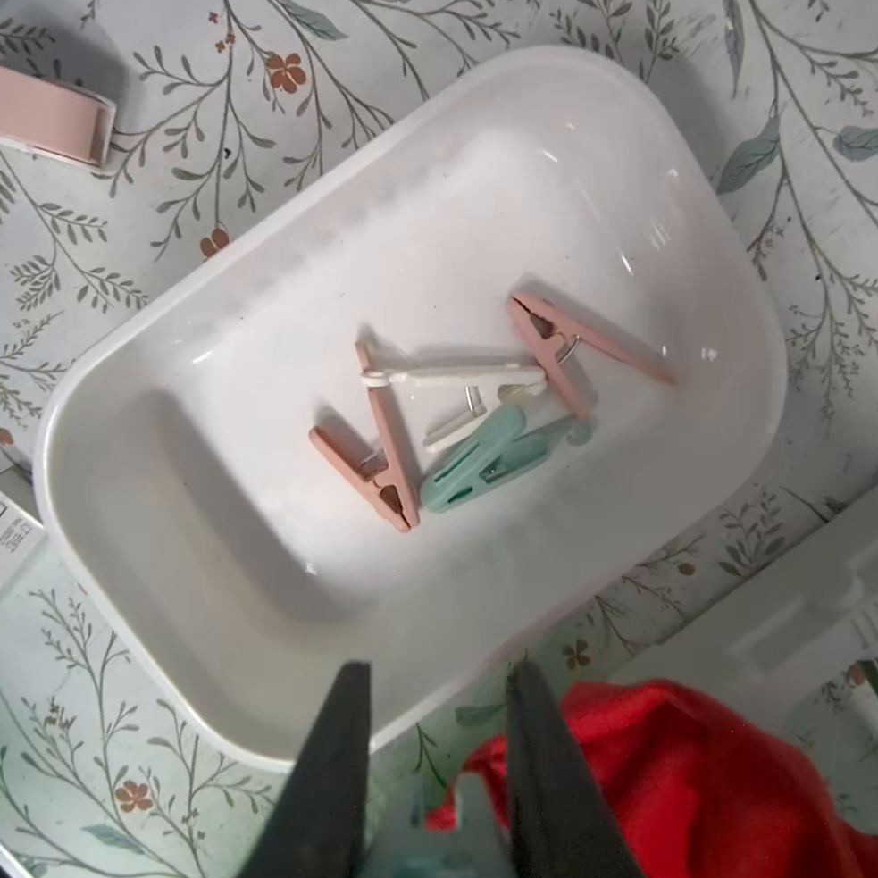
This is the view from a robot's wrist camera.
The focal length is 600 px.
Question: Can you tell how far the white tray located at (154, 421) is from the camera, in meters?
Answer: 0.251

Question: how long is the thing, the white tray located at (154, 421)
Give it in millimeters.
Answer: 241

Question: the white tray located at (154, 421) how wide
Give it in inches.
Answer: 6.3

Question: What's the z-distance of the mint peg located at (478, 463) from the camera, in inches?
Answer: 9.8

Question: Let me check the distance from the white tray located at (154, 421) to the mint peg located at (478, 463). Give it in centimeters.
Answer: 13.6

